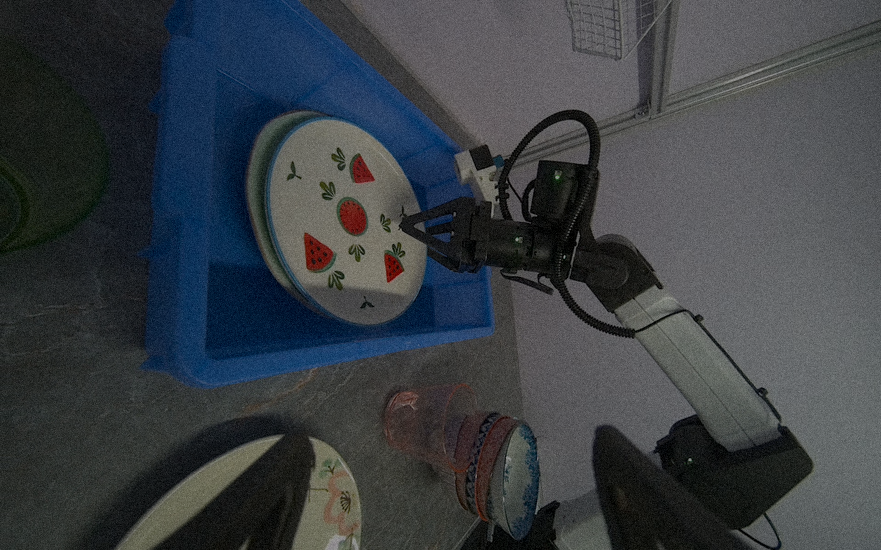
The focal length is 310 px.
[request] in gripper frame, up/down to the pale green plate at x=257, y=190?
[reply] 0.030 m up
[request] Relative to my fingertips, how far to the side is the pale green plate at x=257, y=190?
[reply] 0.148 m left
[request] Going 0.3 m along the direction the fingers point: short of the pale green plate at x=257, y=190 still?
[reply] no
